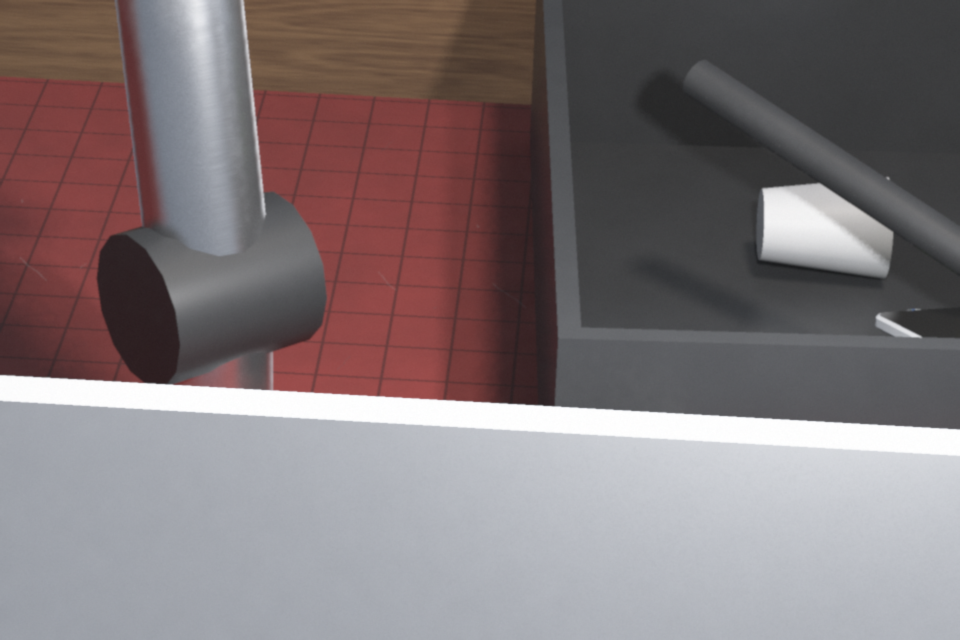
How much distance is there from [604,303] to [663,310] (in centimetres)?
3.9

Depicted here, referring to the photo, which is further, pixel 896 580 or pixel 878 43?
pixel 878 43

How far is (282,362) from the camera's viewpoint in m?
1.838

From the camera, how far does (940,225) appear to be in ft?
5.670

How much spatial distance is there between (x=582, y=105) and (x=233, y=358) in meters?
0.579

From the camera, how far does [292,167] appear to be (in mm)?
2080

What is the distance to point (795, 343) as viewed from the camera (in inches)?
60.33

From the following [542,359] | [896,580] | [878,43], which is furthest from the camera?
[878,43]

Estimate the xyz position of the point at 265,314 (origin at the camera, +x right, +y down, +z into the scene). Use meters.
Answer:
(-0.116, -0.003, 1.588)

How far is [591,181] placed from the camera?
6.788 feet

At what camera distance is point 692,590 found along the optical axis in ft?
4.151

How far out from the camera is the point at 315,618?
4.212ft

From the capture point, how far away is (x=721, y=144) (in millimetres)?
2125

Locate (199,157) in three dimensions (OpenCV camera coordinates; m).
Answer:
(-0.148, -0.086, 1.553)

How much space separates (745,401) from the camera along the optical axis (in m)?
1.547

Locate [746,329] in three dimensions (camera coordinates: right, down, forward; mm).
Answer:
(171, 6, 1888)

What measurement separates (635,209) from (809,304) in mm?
169

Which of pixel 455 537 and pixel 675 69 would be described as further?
pixel 675 69

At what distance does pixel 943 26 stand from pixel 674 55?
19.1cm

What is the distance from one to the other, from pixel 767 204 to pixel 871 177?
0.581 feet

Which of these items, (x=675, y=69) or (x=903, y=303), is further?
(x=675, y=69)

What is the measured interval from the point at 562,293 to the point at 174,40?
24.6 cm

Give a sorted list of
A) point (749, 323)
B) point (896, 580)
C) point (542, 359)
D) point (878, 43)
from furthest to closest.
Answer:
point (878, 43), point (749, 323), point (542, 359), point (896, 580)
